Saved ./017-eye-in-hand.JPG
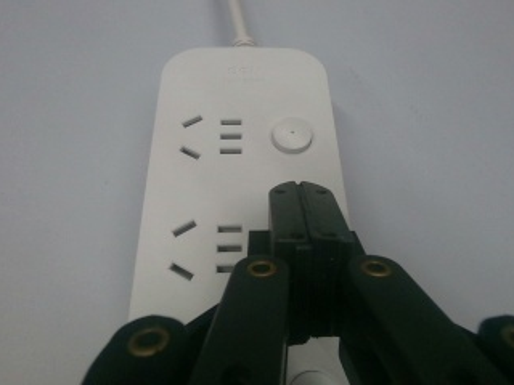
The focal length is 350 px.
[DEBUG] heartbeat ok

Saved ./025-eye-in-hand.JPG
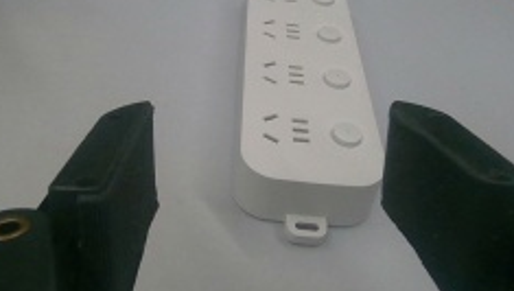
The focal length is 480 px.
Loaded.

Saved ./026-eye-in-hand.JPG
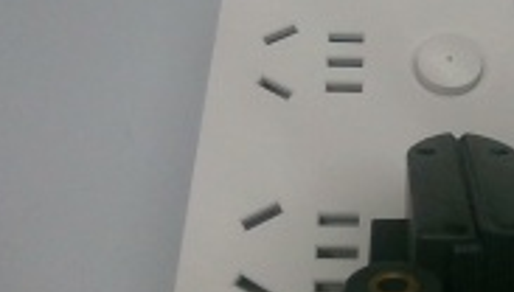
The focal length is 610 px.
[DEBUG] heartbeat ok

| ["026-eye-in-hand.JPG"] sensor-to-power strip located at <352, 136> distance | 12.2 centimetres |
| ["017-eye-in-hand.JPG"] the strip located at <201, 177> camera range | 11.9 centimetres |
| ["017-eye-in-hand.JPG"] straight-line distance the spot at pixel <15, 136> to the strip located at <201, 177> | 10.4 centimetres |
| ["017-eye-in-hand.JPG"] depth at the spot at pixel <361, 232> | 14.5 centimetres |
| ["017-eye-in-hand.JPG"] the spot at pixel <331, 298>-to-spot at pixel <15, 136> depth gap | 8.7 centimetres |
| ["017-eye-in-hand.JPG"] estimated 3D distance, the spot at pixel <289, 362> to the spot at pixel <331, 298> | 1.8 centimetres |
